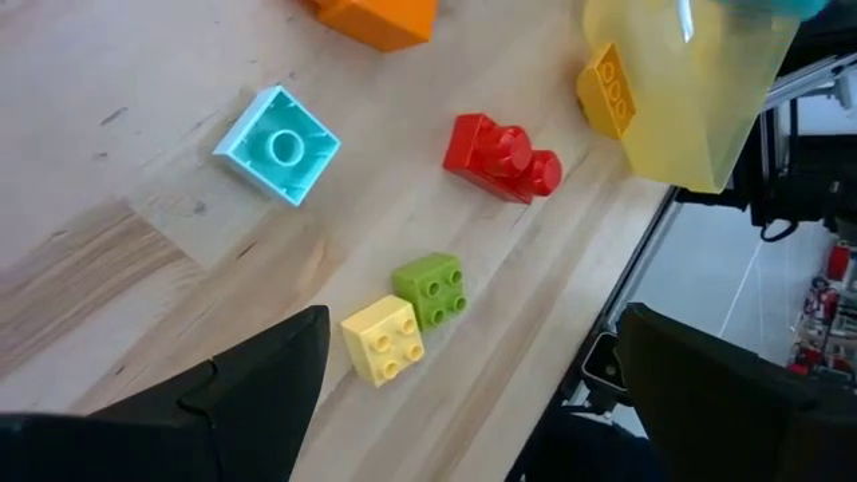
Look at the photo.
1. Let's figure out how wide the light blue block is. (in m) Number only.
0.03
